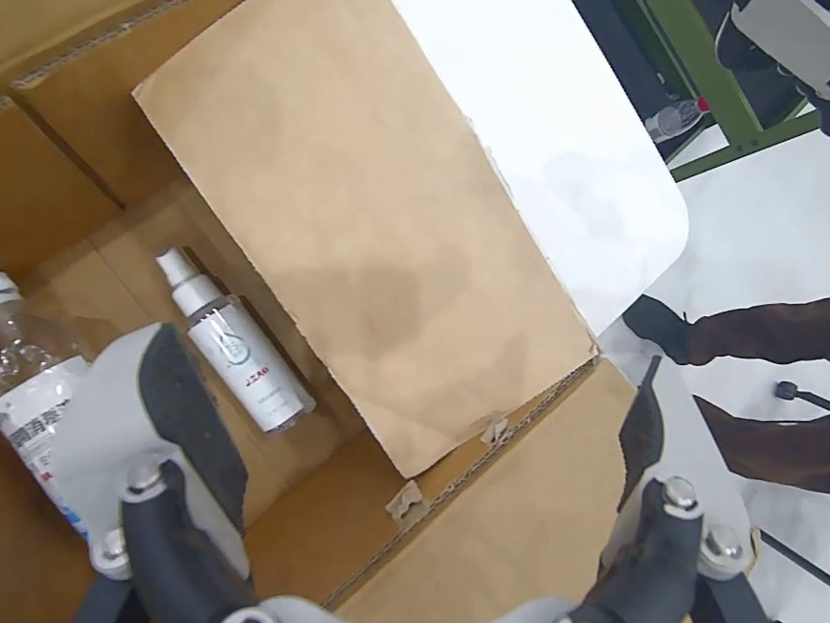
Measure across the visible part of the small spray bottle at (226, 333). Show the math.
Real size ≈ 13.6 cm
Edges: (164, 253), (294, 422)
Size in the image = √((294 − 164)² + (422 − 253)²) = 213 px
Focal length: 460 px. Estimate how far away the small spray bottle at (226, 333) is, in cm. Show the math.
Depth = focal length × real size / size in the image = 460 × 13.6 / 213 = 29.4 cm
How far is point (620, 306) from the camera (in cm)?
40.8
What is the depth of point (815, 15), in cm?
15.8
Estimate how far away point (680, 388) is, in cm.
10.9
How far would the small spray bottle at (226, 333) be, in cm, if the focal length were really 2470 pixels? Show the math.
Depth = focal length × real size / size in the image = 2470 × 13.6 / 213 = 157.7 cm
